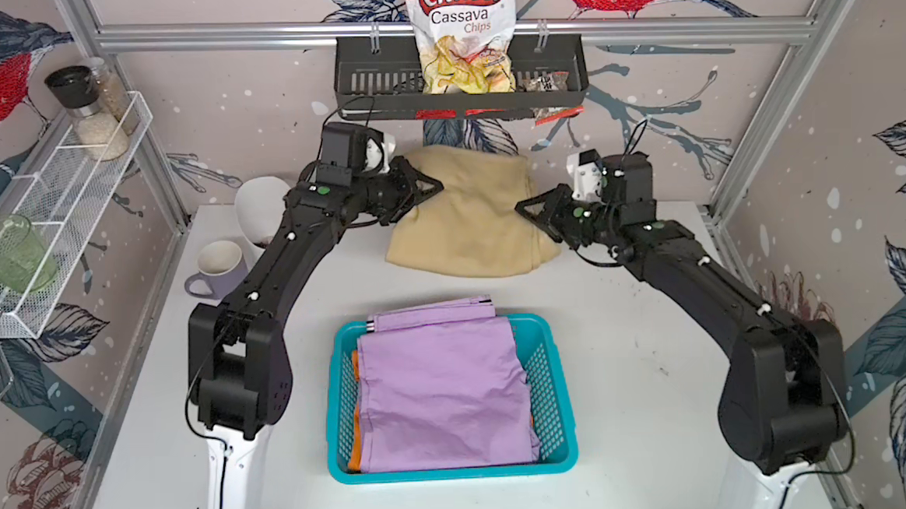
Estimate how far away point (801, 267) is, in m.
1.04
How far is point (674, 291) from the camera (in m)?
0.65
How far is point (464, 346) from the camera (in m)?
0.89
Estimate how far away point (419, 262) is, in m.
0.86
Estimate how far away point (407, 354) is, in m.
0.89
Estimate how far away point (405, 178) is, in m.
0.82
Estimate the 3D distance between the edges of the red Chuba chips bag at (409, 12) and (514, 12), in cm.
15.5
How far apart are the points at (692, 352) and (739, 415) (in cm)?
50.6
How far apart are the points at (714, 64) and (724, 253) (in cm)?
38.7
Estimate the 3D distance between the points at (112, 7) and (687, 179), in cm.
115.5
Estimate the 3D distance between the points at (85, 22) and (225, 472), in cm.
75.8
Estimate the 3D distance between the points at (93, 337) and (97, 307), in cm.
5.3
